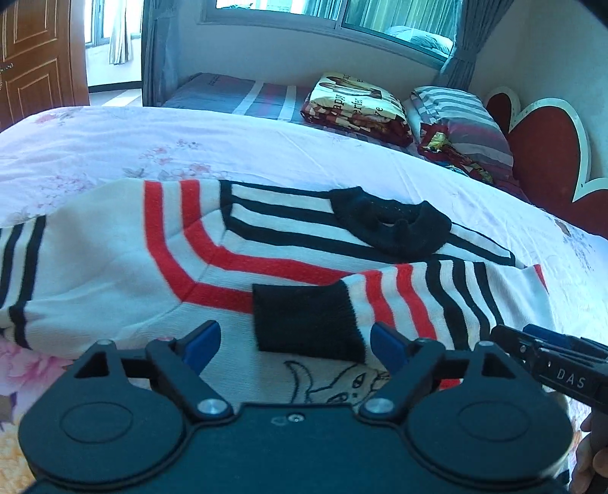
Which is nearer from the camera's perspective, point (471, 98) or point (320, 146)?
point (320, 146)

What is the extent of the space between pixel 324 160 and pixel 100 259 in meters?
0.32

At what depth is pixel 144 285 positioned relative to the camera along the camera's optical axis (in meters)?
0.19

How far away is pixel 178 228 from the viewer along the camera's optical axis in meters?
0.24

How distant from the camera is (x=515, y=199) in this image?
1.616ft

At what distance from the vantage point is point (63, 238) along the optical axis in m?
0.19

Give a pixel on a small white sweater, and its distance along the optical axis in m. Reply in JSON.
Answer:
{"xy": [114, 258], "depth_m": 0.195}

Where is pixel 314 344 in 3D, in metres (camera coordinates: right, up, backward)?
(0.012, -0.059, -0.188)

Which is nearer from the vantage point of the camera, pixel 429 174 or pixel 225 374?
pixel 225 374

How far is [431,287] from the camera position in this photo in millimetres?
250

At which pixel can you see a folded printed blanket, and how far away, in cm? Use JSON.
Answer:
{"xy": [357, 106], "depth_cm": 108.8}

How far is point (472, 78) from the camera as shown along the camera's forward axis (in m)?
1.36

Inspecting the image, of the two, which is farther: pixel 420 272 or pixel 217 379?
pixel 420 272

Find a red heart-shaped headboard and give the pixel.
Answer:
[547, 152]

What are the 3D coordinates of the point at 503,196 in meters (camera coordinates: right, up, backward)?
(0.446, 0.133, -0.482)

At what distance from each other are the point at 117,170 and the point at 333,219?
28.3 cm

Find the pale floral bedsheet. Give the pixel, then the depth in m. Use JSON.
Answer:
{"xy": [266, 144], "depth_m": 0.396}

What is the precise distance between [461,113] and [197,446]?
158.8cm

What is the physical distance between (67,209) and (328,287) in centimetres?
25.9

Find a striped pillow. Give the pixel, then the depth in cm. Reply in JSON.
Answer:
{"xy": [463, 118], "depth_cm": 110.7}

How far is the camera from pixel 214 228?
0.813 feet

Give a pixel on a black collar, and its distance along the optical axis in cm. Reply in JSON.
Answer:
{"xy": [391, 224], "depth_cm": 31.8}

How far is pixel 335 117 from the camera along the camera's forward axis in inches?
44.52
